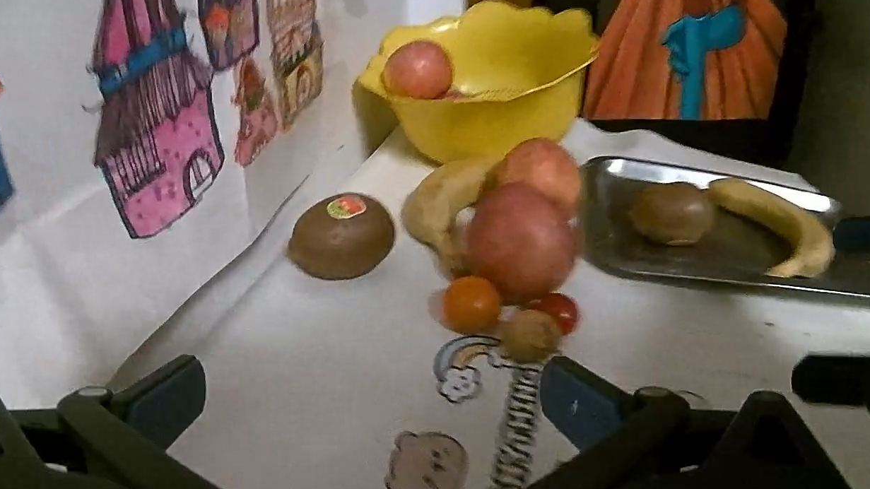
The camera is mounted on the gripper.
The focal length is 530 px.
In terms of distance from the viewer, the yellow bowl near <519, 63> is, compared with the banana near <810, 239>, farther.
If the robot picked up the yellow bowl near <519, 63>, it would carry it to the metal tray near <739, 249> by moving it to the right in the frame.
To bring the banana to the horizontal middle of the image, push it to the left.
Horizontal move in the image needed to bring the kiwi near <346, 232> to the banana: right.
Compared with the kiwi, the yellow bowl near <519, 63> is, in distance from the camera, farther.
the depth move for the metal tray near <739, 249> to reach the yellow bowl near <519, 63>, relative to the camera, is farther
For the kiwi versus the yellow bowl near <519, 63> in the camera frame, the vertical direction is down.
